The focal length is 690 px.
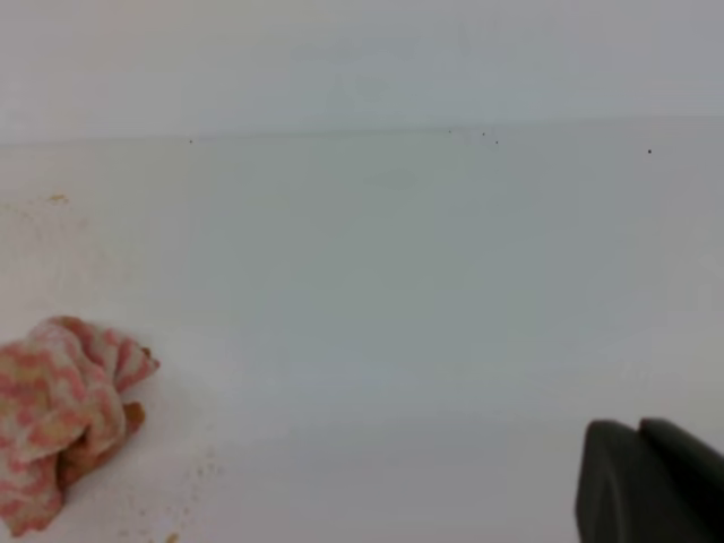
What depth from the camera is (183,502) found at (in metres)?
0.30

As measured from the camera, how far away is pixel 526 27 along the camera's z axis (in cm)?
57.1

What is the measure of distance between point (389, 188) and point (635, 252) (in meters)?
0.18

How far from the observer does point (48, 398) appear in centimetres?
31.8

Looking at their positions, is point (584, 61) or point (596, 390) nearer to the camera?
point (596, 390)

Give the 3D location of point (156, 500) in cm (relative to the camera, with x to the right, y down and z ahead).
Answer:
(-8.4, 9.1, 30.2)

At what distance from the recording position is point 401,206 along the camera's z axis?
507 mm

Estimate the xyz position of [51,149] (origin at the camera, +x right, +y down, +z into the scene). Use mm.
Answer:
(-247, -118, 576)

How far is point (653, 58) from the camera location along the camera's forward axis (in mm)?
597

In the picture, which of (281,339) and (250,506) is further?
(281,339)

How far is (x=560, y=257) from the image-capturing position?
18.12 inches

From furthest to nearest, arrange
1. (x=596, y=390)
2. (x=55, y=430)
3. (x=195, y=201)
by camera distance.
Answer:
(x=195, y=201), (x=596, y=390), (x=55, y=430)

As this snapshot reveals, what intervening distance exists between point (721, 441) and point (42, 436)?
315mm

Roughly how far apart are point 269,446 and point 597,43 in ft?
1.49

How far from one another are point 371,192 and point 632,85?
0.888 feet

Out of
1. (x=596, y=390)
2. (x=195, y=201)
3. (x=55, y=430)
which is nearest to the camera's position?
(x=55, y=430)

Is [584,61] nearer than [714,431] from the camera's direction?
No

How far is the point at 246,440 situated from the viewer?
0.33 m

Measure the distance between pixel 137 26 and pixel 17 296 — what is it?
0.819 ft

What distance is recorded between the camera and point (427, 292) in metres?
0.42

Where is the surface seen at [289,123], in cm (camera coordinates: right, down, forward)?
(-5.3, -14.7, 60.2)

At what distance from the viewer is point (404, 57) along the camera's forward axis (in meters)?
0.58

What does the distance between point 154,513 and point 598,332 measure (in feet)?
0.86
